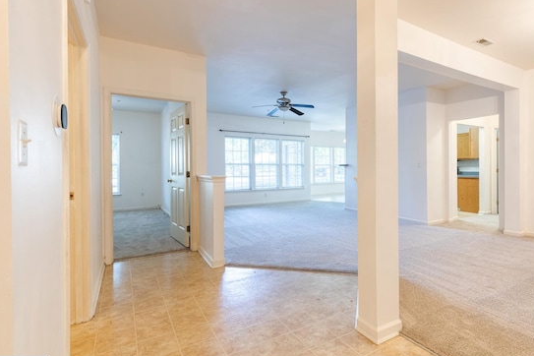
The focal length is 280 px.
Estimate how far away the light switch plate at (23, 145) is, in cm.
80.4
